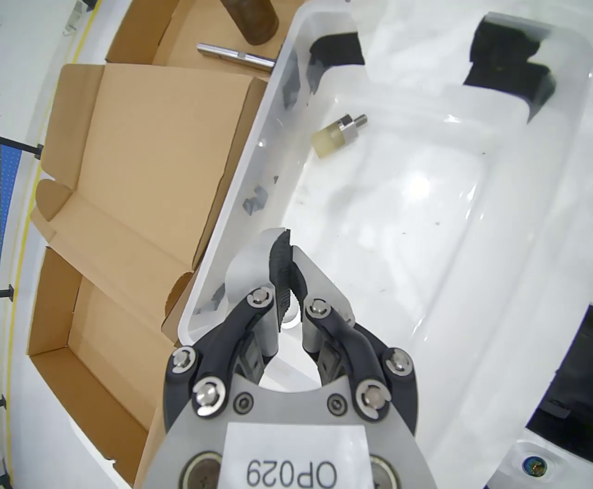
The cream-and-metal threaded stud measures 2.5 centimetres across.
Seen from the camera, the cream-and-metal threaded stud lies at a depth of 22.2 centimetres.
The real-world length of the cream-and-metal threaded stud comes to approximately 6.2 centimetres.
